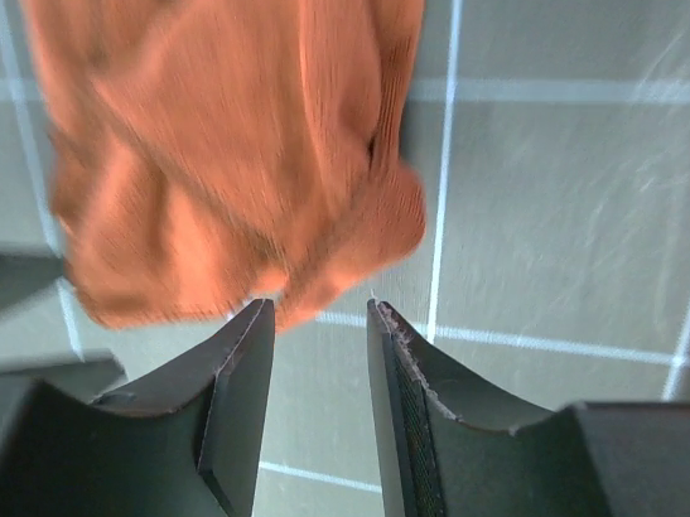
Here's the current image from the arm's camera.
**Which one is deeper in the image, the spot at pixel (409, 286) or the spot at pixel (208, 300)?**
spot at pixel (409, 286)

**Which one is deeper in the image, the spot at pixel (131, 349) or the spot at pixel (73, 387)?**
spot at pixel (131, 349)

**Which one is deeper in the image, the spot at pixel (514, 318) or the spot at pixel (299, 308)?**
spot at pixel (514, 318)

